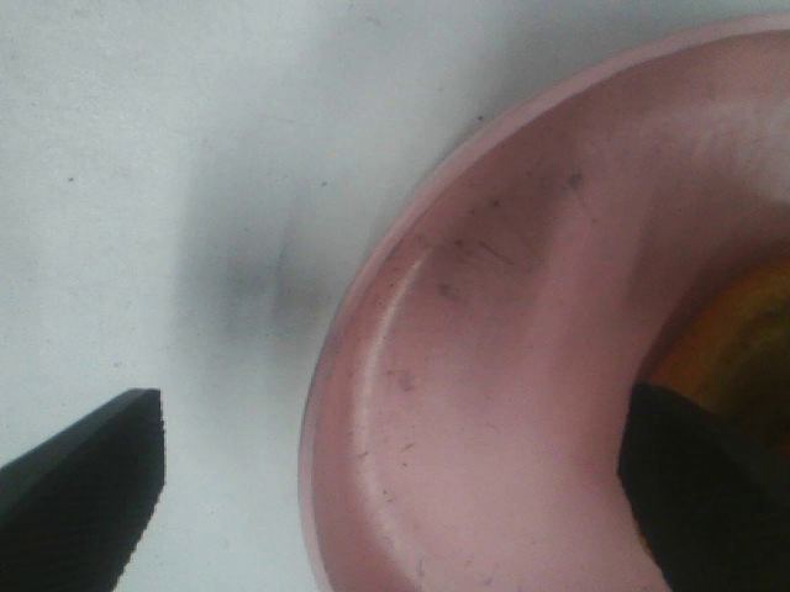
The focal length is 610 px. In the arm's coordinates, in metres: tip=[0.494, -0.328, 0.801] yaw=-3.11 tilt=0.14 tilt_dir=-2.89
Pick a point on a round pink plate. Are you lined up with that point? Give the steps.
Round pink plate: at (494, 371)
Where the gripper would land: (378, 366)
Gap right in the picture: about 0.029 m
Gap up in the picture: about -0.004 m
Picture right, in the arm's axes = (cos(yaw), sin(yaw)) = (cos(-3.11), sin(-3.11)) = (-1.000, -0.032)
Picture up, in the arm's axes = (-sin(yaw), cos(yaw)) = (0.032, -1.000)
Move = gap right * picture right + gap up * picture up = 0.029 * (-1.000, -0.032) + (-0.004) * (0.032, -1.000) = (-0.029, 0.003) m
Target = tip + move = (0.494, -0.328) + (-0.029, 0.003) = (0.465, -0.325) m
Distance to move = sqrt((-0.029)^2 + 0.003^2) = 0.029 m
Lined up (within 0.02 m)? 0.029 >= 0.02, so no
